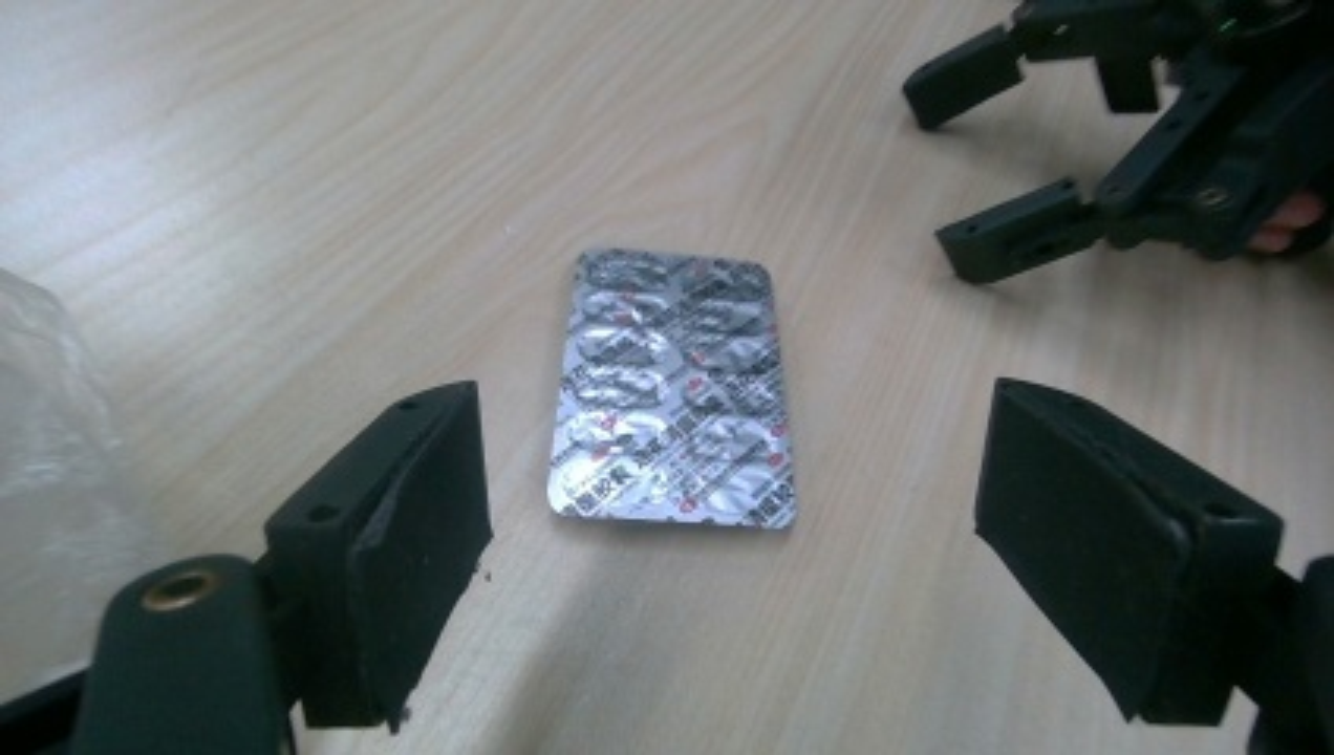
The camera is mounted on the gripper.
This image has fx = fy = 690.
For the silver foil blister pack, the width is 5.7 cm.
